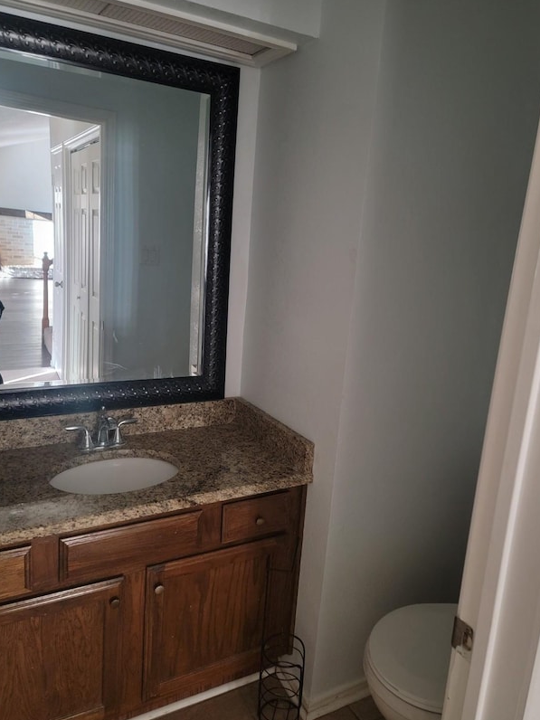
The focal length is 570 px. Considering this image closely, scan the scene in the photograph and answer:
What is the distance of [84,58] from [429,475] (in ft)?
5.61

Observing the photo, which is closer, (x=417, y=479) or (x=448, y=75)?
(x=448, y=75)

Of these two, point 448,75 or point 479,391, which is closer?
point 448,75

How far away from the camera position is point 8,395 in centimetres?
182

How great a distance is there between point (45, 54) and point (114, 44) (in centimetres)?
21

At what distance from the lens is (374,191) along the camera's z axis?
5.07 feet

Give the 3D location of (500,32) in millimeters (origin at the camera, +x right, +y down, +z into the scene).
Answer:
(672, -955, 1644)

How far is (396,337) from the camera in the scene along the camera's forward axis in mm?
1705

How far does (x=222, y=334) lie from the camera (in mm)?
2121

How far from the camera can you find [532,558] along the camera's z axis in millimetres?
742

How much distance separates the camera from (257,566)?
1837mm

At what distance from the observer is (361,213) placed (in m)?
1.54

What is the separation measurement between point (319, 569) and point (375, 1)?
1.63m

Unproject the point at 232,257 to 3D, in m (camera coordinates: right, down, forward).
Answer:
(-0.14, -0.38, 2.09)

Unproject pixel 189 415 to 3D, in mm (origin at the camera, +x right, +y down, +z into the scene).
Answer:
(-299, 207, 2113)

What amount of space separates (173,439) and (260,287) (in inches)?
24.5

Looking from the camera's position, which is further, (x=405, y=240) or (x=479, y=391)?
(x=479, y=391)

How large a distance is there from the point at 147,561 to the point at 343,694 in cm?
86

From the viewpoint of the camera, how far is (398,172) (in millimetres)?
1572

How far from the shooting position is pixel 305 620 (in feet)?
6.17

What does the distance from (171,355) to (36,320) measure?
0.47 m
